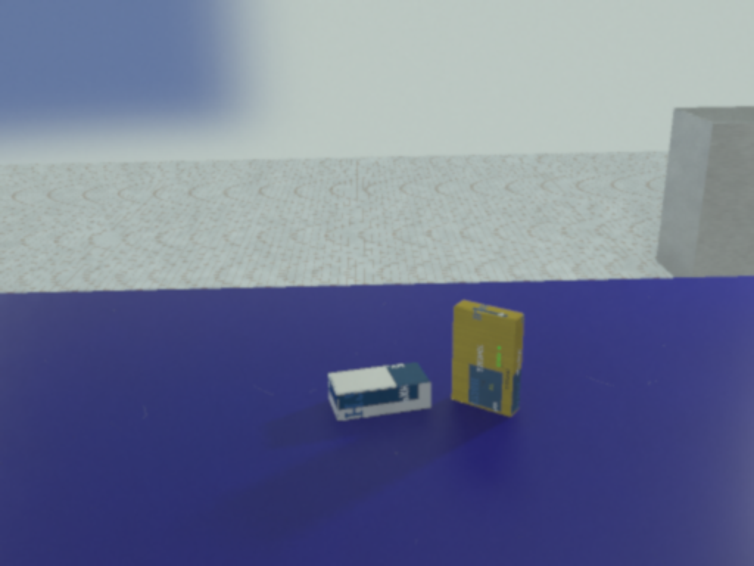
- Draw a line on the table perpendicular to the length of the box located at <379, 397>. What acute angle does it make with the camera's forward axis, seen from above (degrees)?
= 14
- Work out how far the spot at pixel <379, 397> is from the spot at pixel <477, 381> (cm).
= 5.9
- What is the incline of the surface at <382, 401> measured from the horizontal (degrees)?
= 90
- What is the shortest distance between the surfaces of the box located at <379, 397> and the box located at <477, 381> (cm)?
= 1.5
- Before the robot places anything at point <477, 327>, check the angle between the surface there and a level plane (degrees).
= 90
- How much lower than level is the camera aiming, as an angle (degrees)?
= 21
